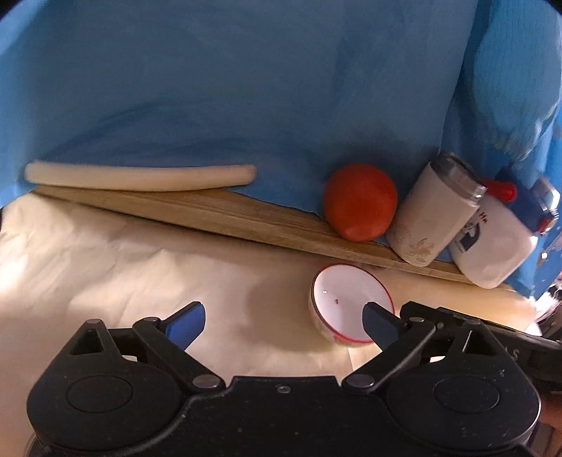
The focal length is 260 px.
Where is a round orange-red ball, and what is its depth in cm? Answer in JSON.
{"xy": [360, 201], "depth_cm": 21.6}
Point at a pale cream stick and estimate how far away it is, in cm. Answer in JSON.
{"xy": [140, 175], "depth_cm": 19.3}
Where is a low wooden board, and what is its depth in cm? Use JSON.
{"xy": [224, 214], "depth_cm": 21.9}
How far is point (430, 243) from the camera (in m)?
0.227
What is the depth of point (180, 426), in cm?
4.2
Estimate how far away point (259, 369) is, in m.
0.192
